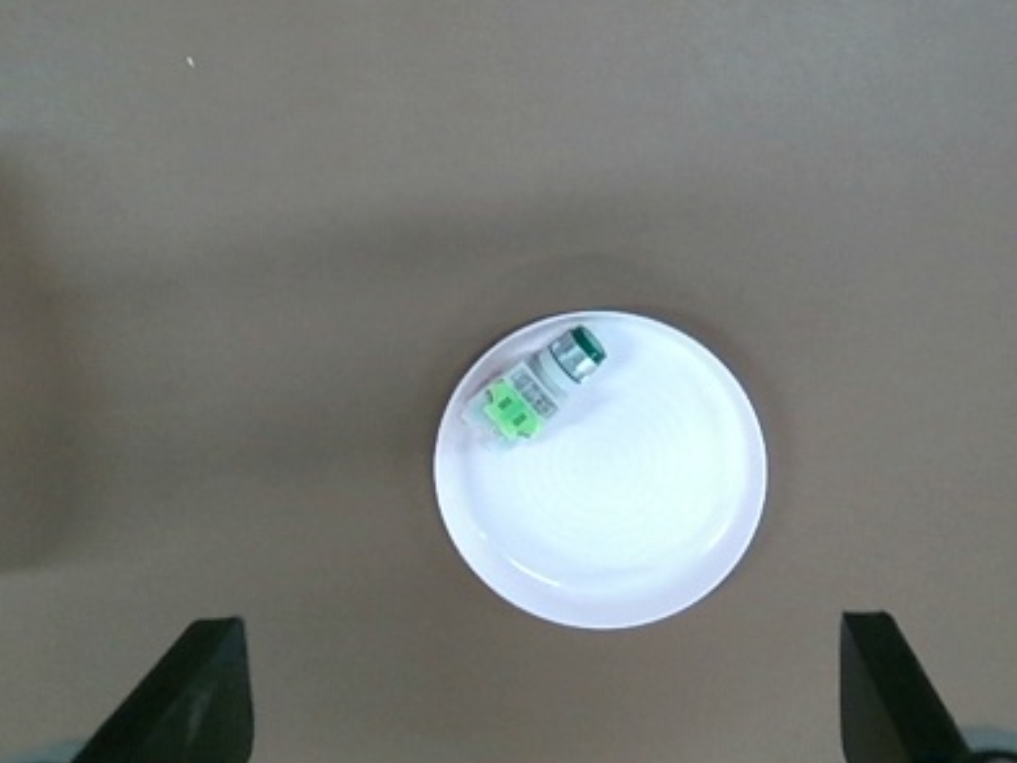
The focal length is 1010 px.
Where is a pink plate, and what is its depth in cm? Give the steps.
Pixel: (631, 551)
Endpoints: (434, 471), (769, 471)
Size in the image = 769 - 434 = 335 px
Actual size ≈ 18.6 cm
Distance = focal length × actual size / size in the image = 1010 × 18.6 / 335 = 56.1 cm
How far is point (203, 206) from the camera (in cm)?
55.8
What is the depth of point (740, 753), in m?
0.595
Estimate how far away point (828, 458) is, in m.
0.565
